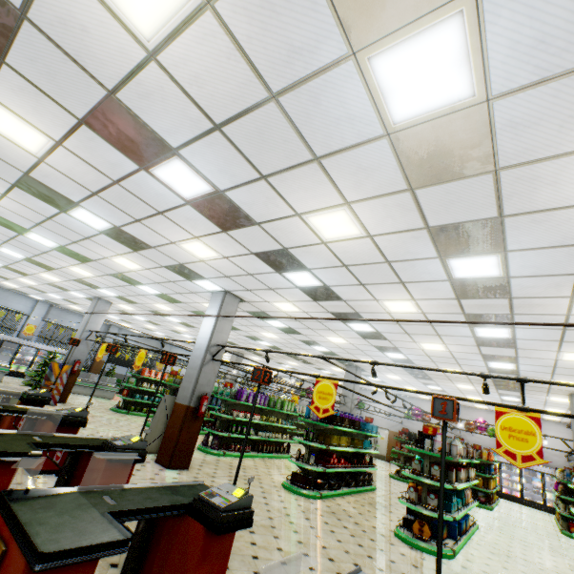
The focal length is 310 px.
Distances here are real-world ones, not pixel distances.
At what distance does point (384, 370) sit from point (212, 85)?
15491 mm

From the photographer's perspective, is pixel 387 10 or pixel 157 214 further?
pixel 157 214

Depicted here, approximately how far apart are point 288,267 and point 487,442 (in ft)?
71.1

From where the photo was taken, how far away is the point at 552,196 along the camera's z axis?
346 centimetres

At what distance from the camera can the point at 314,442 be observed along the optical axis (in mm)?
8899

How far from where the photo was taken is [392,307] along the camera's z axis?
25.1ft

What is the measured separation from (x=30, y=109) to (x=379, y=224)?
508 cm

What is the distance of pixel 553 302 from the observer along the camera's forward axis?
5.62 metres

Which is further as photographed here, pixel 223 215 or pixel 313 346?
pixel 313 346

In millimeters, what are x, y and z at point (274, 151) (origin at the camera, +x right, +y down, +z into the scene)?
(-157, -1692, 3808)

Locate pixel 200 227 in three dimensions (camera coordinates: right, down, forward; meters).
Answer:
(-1.71, -1.18, 6.09)

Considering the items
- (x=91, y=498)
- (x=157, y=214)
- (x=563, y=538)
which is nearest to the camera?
(x=91, y=498)

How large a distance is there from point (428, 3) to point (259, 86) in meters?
1.56

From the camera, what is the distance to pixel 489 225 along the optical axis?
4.13 metres

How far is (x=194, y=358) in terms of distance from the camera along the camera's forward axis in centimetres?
908

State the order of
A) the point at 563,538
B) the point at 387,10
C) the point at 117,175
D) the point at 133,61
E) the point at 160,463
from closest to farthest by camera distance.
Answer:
the point at 387,10
the point at 133,61
the point at 117,175
the point at 160,463
the point at 563,538

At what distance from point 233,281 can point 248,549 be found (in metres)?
5.81

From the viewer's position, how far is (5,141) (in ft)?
16.2

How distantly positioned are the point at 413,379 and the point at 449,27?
1700 centimetres

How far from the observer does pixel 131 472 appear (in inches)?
182

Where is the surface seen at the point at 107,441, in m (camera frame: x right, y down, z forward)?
(-2.68, 2.32, 4.58)

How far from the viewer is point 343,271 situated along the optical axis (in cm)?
642
